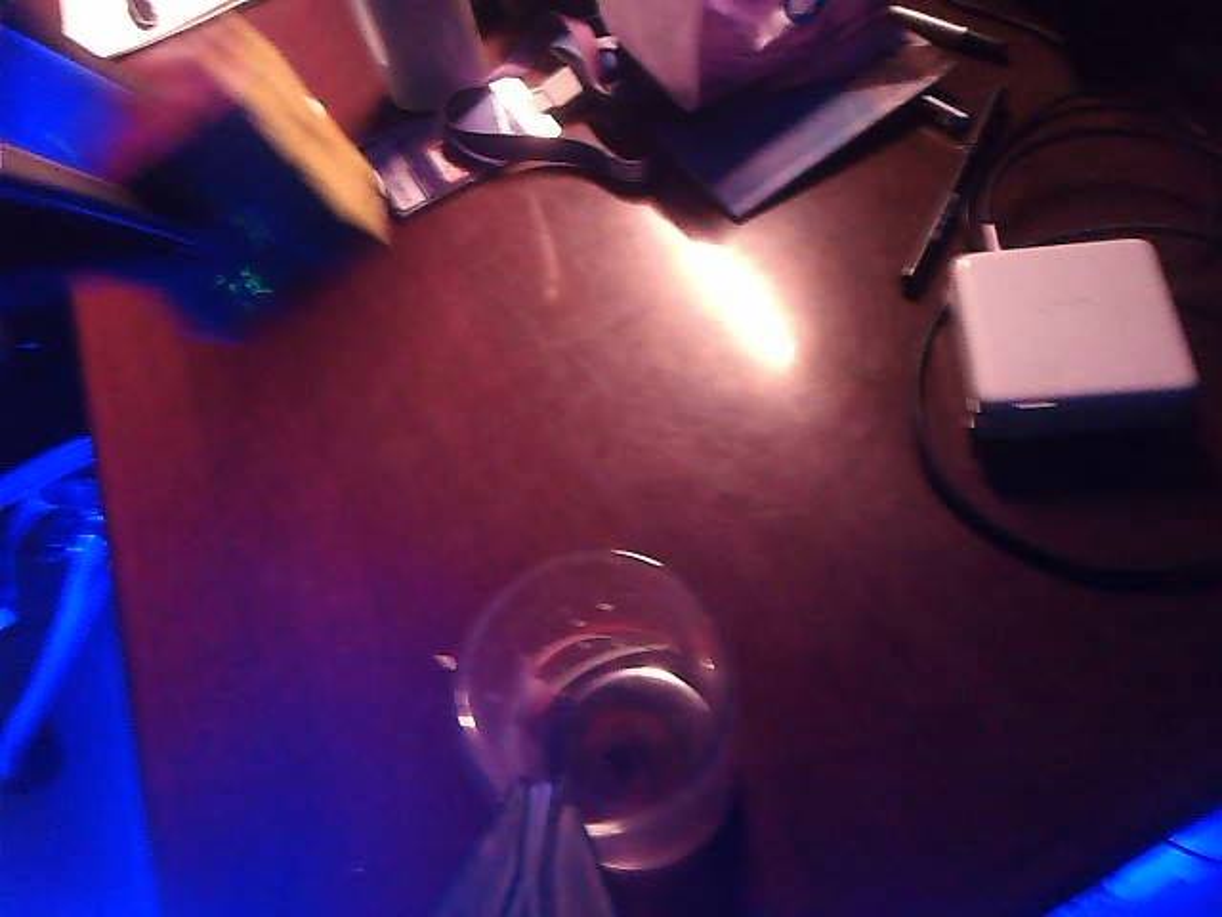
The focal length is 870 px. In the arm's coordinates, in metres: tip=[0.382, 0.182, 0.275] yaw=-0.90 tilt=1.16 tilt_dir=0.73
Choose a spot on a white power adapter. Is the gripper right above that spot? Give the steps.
White power adapter: at (1070, 341)
Spot straight below the gripper: below the image
Gap right in the image ≈ 0.155 m
Gap up in the image ≈ 0.209 m
Image right, in the arm's axes = (cos(yaw), sin(yaw)) = (cos(-0.90), sin(-0.90)) = (0.622, -0.783)
Image up, in the arm's axes = (-sin(yaw), cos(yaw)) = (0.783, 0.622)
Move = gap right · image right + gap up · image up = 0.155 · (0.622, -0.783) + 0.209 · (0.783, 0.622) = (0.260, 0.009) m
Target = tip + move = (0.382, 0.182) + (0.260, 0.009) = (0.642, 0.191) m
Length of the move = √(0.260² + 0.009²) = 0.260 m
Lined up (within 0.02 m)? 0.260 ≥ 0.02, so no
